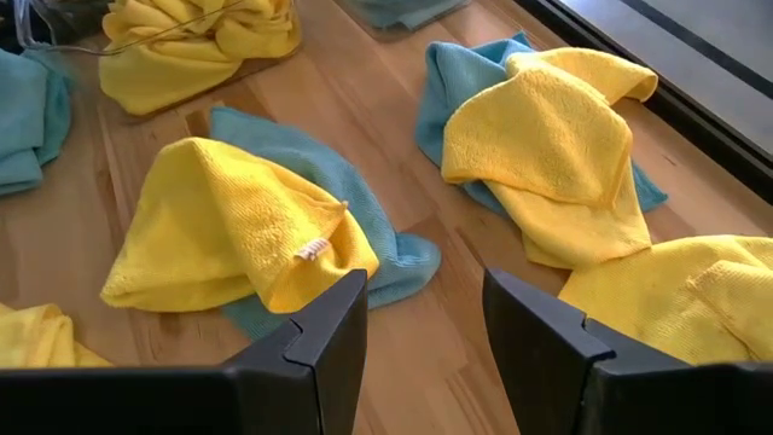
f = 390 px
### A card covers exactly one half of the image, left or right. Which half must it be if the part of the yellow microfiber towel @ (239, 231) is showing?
right

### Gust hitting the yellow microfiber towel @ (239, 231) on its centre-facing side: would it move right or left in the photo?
left

